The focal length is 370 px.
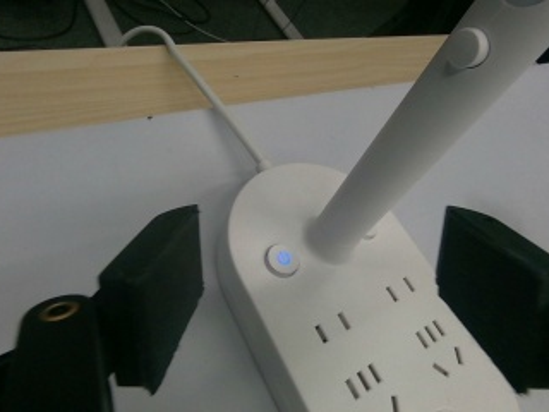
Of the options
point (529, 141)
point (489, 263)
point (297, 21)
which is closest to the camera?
point (489, 263)

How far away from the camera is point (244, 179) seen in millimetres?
227

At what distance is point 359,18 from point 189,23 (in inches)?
36.62

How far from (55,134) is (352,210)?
0.166 meters

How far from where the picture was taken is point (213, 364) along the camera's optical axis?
0.542 ft

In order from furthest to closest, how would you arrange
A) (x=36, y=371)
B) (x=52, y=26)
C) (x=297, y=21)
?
1. (x=297, y=21)
2. (x=52, y=26)
3. (x=36, y=371)

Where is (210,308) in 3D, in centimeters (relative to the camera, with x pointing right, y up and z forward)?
(-3.1, -4.9, 17.8)

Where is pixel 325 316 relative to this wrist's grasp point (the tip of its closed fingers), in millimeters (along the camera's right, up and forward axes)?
(8, -40, 46)

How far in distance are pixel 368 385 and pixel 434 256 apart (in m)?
0.121

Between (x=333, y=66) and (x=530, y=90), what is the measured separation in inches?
9.80

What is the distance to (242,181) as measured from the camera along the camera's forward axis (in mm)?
226

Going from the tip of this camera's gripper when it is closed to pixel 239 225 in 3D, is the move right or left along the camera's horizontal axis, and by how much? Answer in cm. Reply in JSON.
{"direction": "left", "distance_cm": 3.0}

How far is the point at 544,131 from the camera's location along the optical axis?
381 mm

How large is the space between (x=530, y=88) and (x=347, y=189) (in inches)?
16.41

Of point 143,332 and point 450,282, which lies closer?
point 143,332

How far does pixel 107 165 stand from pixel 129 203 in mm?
27

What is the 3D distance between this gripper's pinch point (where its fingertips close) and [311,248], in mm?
63

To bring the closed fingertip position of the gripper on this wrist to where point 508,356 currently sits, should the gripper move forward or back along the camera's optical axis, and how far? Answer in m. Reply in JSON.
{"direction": "back", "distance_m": 0.037}

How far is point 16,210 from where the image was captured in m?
0.177

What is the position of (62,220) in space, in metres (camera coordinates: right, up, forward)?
(-0.102, -0.007, 0.181)

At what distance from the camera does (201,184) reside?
21.6 cm

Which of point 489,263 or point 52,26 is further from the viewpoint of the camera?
point 52,26

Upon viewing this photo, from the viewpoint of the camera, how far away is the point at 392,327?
0.166 meters

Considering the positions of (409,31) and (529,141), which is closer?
(529,141)

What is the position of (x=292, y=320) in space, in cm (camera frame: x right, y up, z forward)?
(0.8, -4.7, 15.4)

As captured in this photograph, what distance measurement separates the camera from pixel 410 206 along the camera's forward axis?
0.854 feet

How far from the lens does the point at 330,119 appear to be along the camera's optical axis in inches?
11.23
